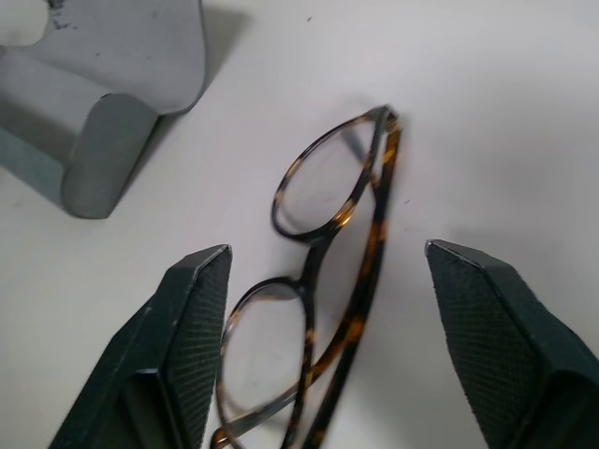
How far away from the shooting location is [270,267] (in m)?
0.141

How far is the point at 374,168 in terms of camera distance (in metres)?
0.141

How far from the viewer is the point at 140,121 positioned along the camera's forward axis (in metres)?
0.179

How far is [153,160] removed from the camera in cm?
18.5

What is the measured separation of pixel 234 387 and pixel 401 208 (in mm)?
87

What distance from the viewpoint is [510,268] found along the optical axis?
7.6cm

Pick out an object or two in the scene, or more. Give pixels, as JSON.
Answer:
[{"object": "glasses", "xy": [323, 310]}]

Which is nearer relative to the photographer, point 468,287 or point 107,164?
point 468,287

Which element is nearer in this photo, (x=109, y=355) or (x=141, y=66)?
(x=109, y=355)

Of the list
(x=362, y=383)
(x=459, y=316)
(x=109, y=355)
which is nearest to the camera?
(x=109, y=355)

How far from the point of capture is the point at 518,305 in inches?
2.61

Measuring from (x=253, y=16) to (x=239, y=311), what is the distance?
0.154m

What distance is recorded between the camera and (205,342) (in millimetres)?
76

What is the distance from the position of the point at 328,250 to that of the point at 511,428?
0.080 meters

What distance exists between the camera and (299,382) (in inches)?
4.75

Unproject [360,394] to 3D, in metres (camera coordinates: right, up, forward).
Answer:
(0.020, -0.053, 0.113)

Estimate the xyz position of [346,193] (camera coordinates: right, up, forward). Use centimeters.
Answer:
(2.0, 1.2, 14.1)

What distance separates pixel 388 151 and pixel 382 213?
26 millimetres
